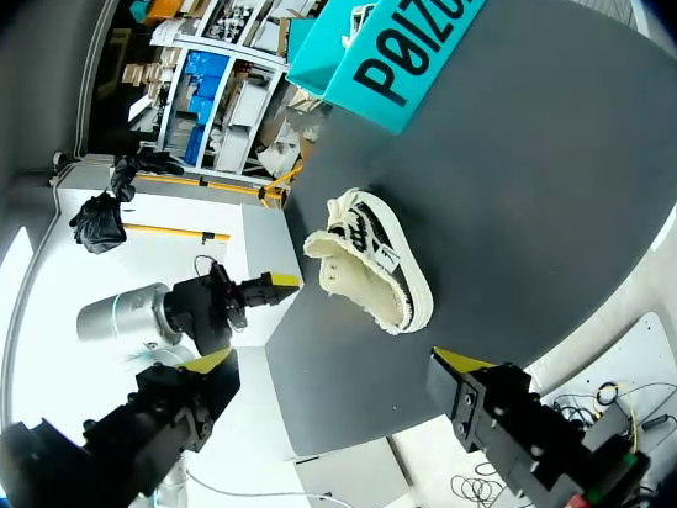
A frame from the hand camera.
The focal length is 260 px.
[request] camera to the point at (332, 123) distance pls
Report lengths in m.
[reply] Approximately 0.611 metres.
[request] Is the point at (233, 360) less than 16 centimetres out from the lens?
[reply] yes
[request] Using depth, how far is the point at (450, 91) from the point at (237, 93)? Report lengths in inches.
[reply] Best guess: 86.6 inches.
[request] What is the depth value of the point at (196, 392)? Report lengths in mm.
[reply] About 69 millimetres from the camera.
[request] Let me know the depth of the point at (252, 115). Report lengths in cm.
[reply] About 203.3 centimetres from the camera.
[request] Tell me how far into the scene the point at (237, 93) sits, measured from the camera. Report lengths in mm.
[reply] I'd estimate 1845 millimetres.
